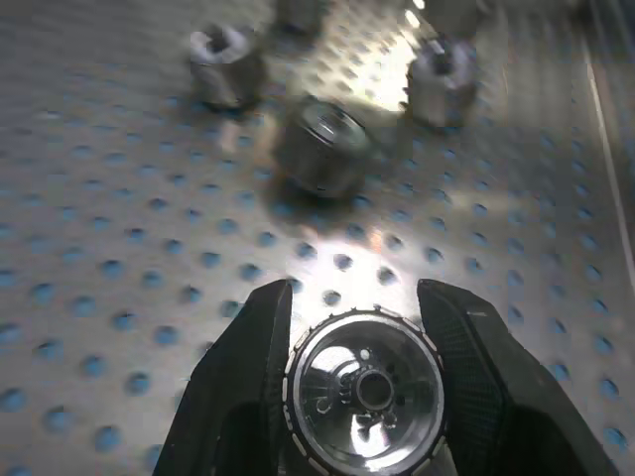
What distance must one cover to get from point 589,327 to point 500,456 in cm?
9.9

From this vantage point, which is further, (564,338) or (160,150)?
(160,150)

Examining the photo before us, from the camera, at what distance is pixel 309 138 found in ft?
0.461

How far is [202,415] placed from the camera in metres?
0.063

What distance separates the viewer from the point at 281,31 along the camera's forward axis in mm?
232

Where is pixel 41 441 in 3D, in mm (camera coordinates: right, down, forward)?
(-73, 53, 102)

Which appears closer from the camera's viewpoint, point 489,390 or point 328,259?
point 489,390

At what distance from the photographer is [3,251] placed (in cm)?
13.4

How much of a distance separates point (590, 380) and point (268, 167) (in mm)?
142

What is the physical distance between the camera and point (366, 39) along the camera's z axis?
0.240 metres

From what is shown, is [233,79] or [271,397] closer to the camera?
[271,397]

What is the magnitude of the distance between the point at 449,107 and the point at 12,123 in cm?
19.9

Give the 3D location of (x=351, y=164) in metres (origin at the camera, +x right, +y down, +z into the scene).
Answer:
(0.013, -0.029, 0.145)

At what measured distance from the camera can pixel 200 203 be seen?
0.152 metres

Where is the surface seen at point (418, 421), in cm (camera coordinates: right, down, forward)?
(2.2, 3.9, 8.5)

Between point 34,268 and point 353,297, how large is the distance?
109mm

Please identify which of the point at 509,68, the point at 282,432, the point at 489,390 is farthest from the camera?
the point at 509,68

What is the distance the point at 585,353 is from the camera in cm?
13.2

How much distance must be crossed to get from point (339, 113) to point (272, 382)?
0.107 m

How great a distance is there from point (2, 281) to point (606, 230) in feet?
0.766

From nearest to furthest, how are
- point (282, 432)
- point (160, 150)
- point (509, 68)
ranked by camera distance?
1. point (282, 432)
2. point (160, 150)
3. point (509, 68)

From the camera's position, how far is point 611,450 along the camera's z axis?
0.115 metres

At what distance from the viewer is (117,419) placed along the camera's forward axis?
0.352ft
